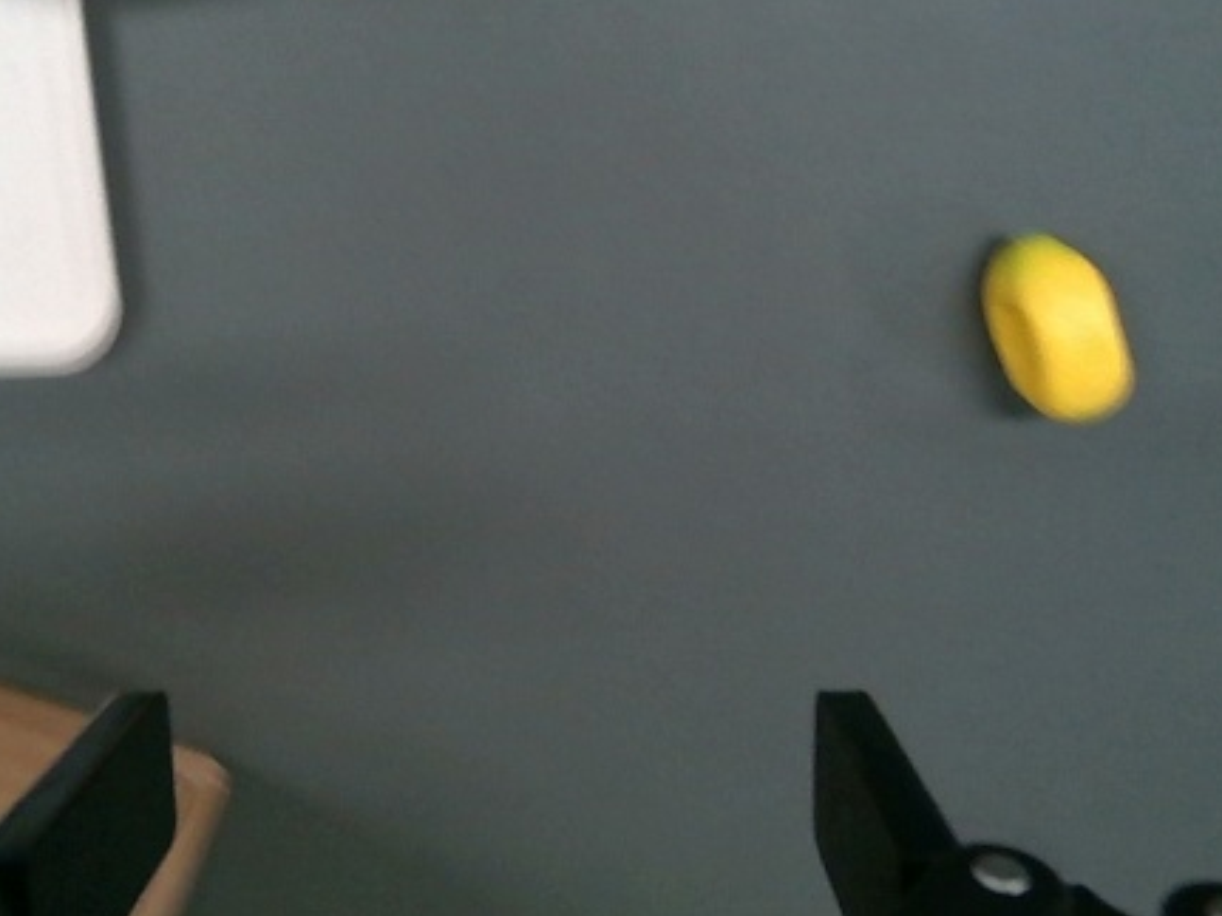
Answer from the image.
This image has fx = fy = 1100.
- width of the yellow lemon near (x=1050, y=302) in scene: 51 mm.
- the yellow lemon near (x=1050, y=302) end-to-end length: 85 mm.
